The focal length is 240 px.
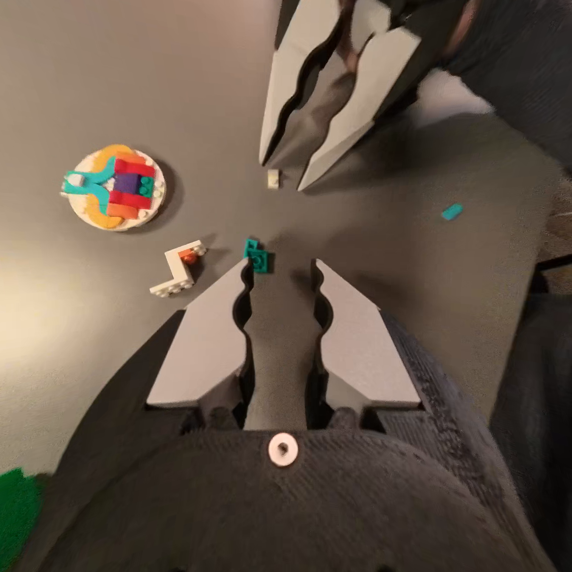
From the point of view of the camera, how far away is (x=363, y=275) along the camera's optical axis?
7.20 inches

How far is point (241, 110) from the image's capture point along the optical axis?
204mm

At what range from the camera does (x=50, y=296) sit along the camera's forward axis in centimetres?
16.1

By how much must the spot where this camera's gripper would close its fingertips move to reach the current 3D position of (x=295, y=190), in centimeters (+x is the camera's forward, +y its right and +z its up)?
(4.1, 0.7, 6.1)

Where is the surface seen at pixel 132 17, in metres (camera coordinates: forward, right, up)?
(0.214, -0.137, 0.240)

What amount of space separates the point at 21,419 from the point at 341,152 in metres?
0.26

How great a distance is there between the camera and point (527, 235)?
20.1cm

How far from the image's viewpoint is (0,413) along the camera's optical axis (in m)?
0.14

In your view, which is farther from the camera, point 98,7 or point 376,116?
point 98,7

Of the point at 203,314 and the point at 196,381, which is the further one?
the point at 203,314

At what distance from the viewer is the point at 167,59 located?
0.682 ft

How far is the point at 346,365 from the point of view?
2.85 inches

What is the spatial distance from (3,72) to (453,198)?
38.0 cm

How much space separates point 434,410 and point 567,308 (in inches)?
8.45

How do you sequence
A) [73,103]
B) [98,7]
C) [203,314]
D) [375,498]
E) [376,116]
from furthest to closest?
[98,7], [73,103], [376,116], [203,314], [375,498]

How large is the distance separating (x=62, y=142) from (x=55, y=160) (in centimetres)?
1.6

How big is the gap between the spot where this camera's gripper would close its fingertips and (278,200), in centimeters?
6.5

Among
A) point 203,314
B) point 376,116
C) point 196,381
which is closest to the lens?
point 196,381

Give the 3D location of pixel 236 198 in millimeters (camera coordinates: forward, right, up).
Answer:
(187, -39, 68)

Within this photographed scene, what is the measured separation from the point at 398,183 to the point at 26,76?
315mm

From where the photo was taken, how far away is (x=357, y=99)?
147mm

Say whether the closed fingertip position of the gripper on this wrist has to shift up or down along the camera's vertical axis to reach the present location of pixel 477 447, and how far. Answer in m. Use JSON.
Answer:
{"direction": "down", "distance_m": 0.052}

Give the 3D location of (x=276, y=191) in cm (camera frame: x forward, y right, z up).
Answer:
(19.1, -0.8, 7.6)

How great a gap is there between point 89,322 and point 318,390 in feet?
0.53

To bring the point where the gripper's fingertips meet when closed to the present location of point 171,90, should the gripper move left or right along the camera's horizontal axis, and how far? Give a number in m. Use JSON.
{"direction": "left", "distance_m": 0.097}

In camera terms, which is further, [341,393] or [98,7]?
[98,7]

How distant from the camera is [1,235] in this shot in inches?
6.56
